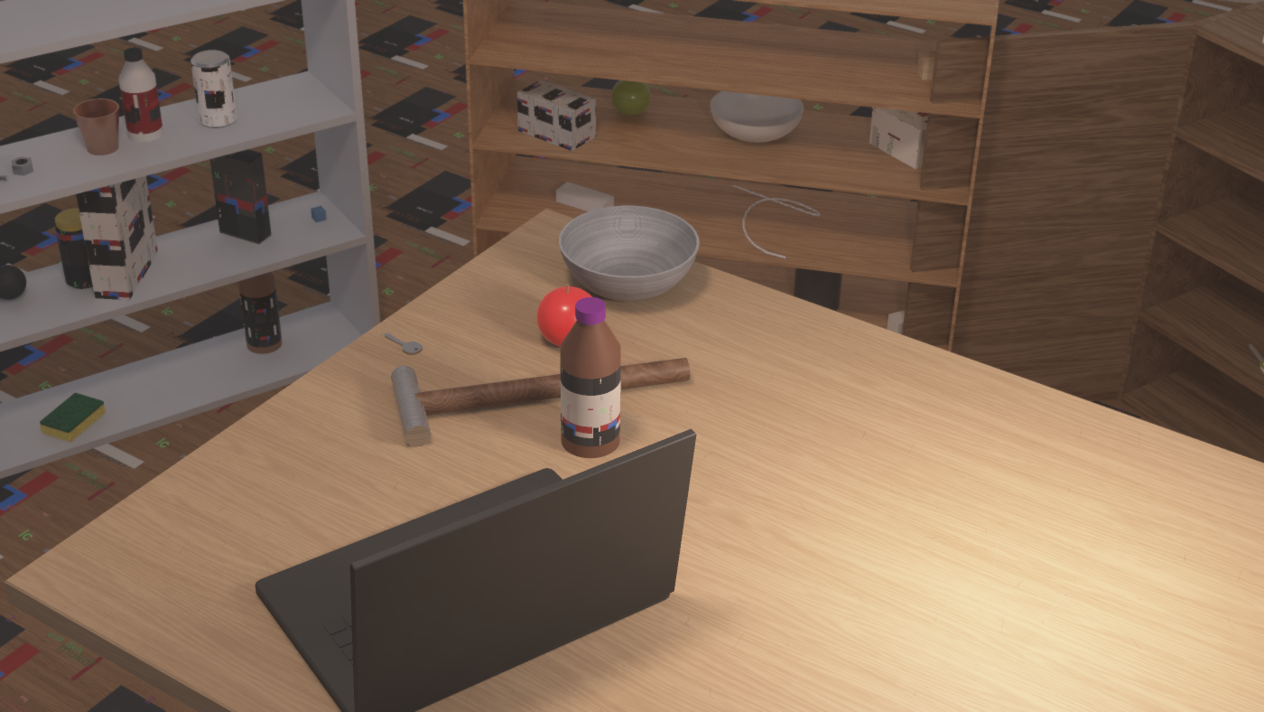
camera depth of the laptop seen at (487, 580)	4.8 feet
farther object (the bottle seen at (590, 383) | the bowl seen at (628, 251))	the bowl
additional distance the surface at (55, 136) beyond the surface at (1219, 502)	4.3 feet
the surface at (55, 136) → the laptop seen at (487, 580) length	6.4 feet
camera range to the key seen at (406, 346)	6.5 feet
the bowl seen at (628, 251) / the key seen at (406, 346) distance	1.0 feet
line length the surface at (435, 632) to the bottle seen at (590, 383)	1.2 feet
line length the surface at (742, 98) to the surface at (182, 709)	4.7 feet
